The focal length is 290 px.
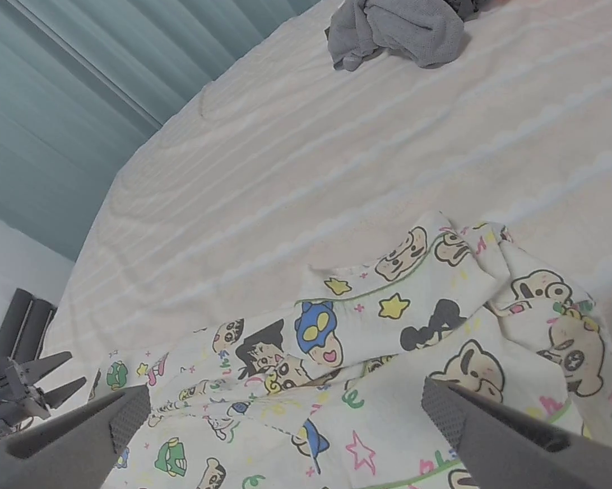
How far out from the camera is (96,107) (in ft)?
4.301

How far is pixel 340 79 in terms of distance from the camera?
48.0cm

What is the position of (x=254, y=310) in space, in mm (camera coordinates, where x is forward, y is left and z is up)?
(314, 57, -74)

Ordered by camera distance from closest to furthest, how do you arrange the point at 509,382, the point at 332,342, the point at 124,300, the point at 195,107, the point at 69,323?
the point at 509,382 < the point at 332,342 < the point at 124,300 < the point at 69,323 < the point at 195,107

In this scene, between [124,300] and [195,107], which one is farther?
[195,107]

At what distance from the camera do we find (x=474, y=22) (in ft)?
1.142

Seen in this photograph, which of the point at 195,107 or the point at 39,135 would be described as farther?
the point at 39,135

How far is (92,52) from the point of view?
1102 mm

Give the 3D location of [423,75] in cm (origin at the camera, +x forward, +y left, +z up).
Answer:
(35.5, -16.7, 23.1)

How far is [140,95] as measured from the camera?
4.453 feet

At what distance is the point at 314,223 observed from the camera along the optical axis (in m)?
0.328

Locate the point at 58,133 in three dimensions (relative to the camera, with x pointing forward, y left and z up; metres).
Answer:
(1.337, 1.512, 0.691)

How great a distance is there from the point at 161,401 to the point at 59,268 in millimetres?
2625

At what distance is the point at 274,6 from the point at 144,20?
655 millimetres

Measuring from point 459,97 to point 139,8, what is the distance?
156.7cm

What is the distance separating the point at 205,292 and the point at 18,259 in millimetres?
2550

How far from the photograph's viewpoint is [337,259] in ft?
0.938

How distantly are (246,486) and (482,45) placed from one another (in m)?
0.559

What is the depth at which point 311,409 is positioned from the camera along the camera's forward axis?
184 millimetres

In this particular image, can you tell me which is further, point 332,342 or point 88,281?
point 88,281

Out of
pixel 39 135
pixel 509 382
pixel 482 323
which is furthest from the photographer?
pixel 39 135

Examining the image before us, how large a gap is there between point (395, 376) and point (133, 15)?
68.59 inches

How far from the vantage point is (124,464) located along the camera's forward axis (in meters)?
0.263
